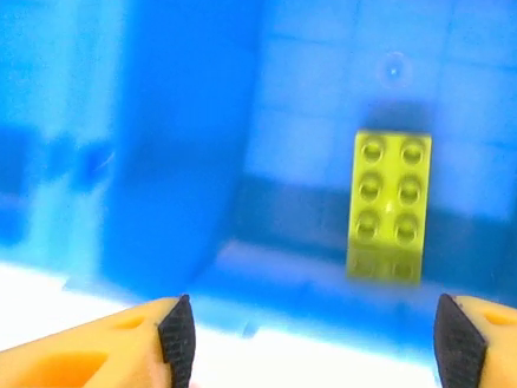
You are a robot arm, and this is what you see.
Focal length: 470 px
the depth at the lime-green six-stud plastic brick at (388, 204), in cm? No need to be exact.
20 cm
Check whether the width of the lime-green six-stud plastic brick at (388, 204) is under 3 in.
yes
